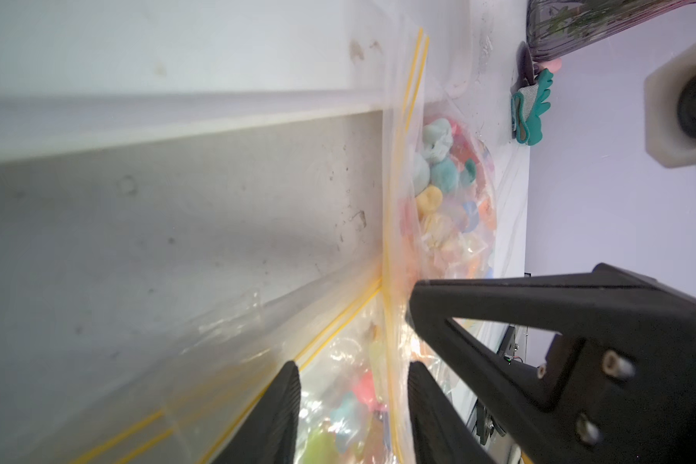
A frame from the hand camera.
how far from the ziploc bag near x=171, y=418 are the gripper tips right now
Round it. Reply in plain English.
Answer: The distance from the fingertips to the ziploc bag near x=171, y=418 is 6 centimeters.
